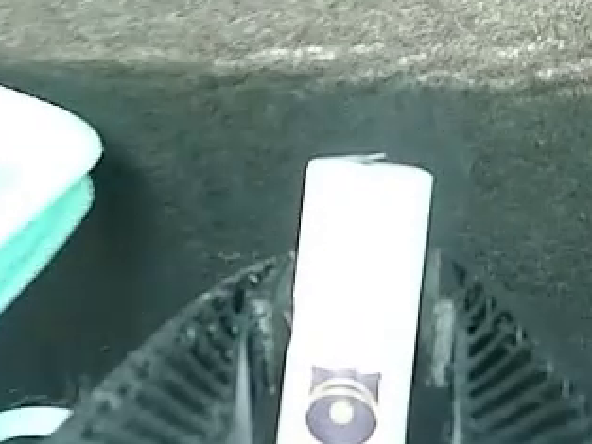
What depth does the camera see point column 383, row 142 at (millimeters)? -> roughly 227 millimeters
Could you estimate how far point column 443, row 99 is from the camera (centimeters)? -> roughly 22.2 centimeters
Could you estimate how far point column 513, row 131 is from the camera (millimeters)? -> roughly 221 millimeters
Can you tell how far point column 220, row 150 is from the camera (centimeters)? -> roughly 23.4 centimeters
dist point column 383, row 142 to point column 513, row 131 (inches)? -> roughly 1.4 inches
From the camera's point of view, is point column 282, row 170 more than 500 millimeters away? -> no
